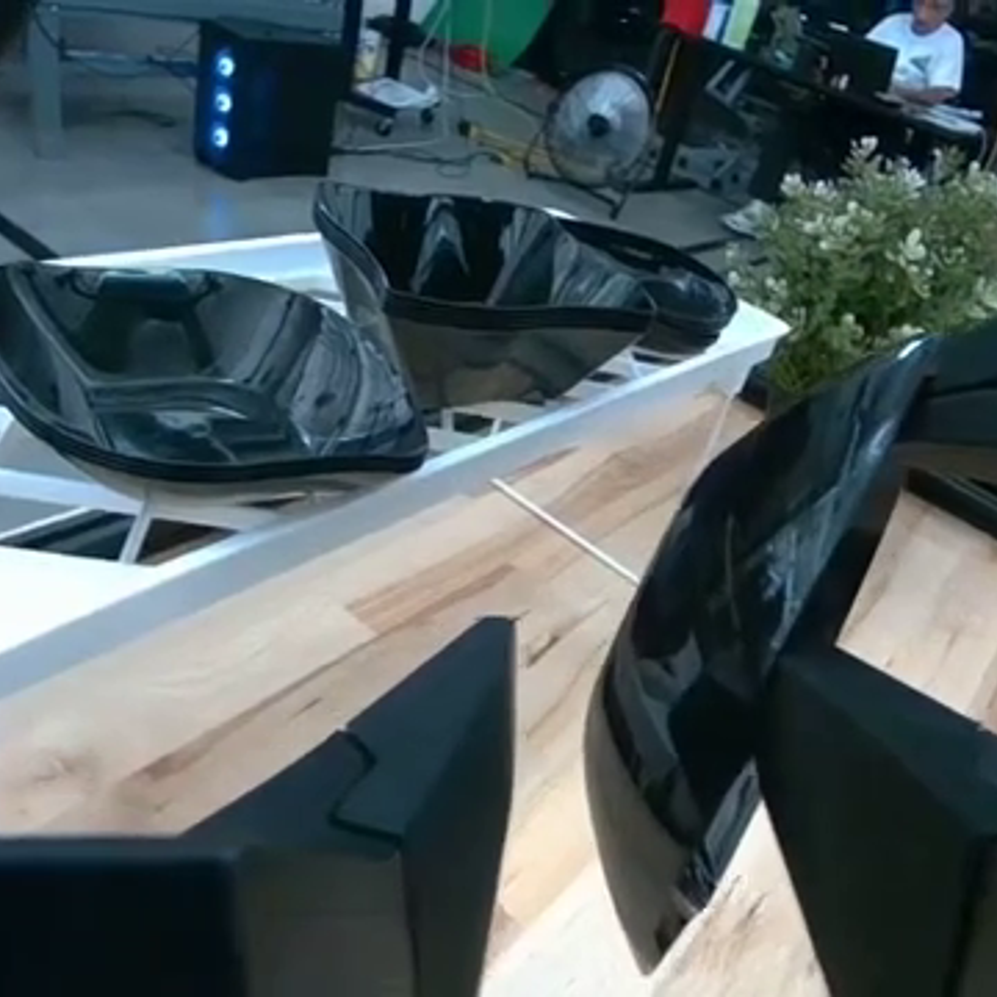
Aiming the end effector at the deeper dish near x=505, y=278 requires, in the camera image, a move up.
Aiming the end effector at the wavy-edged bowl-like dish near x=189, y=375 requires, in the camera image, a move up.
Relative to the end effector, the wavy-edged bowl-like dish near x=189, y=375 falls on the left.
